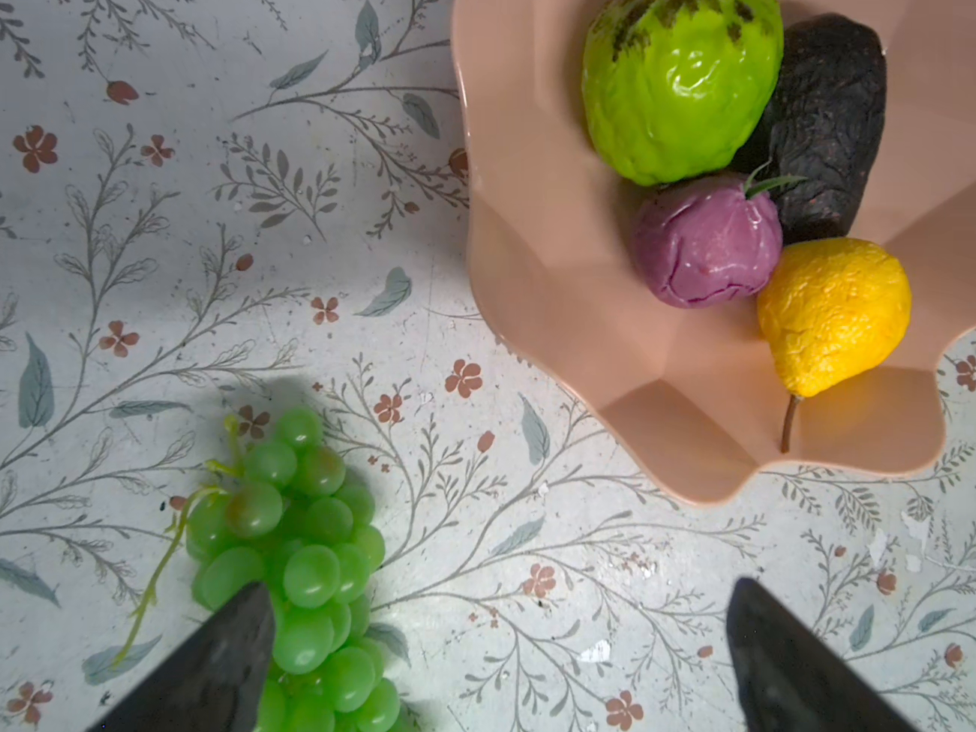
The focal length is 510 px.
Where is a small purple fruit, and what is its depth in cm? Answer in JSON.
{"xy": [709, 234], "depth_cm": 19.3}
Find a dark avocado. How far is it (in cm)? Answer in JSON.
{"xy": [819, 130], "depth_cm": 20.0}
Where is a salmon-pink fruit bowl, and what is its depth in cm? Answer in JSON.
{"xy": [669, 371], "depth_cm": 22.2}
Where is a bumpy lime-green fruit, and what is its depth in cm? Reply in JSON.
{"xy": [684, 40], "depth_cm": 16.8}
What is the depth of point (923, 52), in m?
0.22
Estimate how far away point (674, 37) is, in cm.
16.8
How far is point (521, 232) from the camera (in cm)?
20.1
